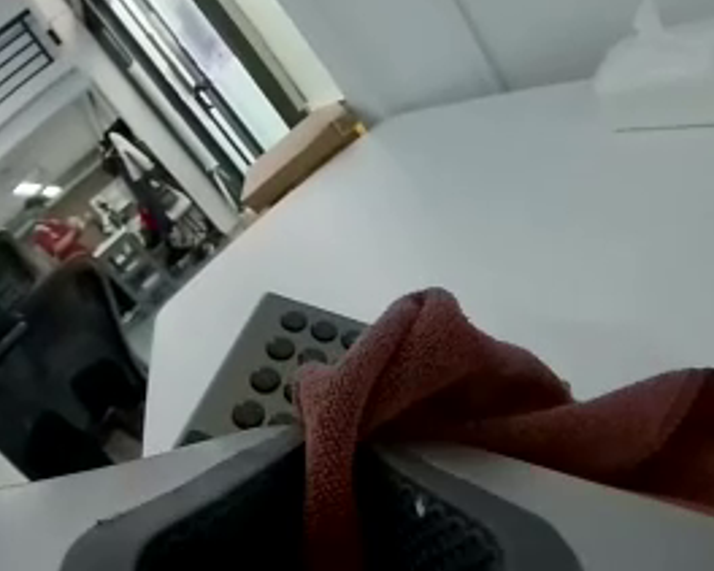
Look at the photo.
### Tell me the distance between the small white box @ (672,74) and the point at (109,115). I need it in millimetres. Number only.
4795

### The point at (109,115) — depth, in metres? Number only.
3.687

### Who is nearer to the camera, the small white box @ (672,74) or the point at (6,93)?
small white box @ (672,74)

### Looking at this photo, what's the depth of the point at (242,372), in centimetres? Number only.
13.2

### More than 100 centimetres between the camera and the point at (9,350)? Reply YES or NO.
NO.

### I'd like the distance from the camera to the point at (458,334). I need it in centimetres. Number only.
10.7

